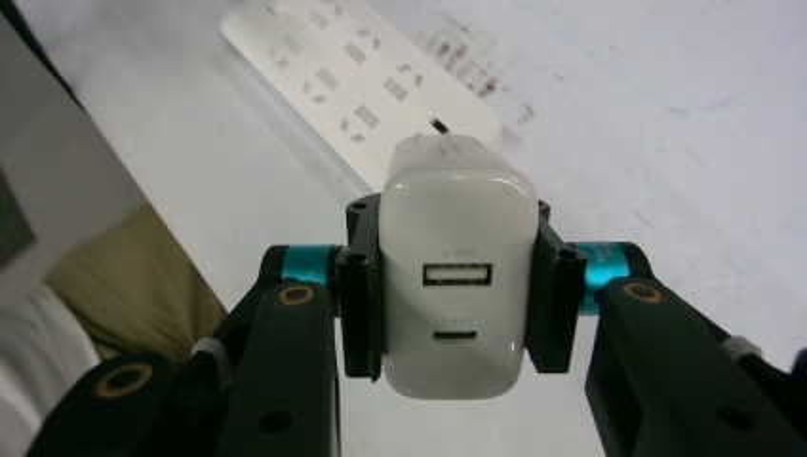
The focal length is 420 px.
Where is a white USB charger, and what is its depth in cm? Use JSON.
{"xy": [455, 315], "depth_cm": 9.1}
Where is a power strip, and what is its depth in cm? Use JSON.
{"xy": [353, 86], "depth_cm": 27.2}
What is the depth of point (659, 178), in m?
0.247
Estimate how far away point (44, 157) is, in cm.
141.0
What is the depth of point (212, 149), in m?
0.318
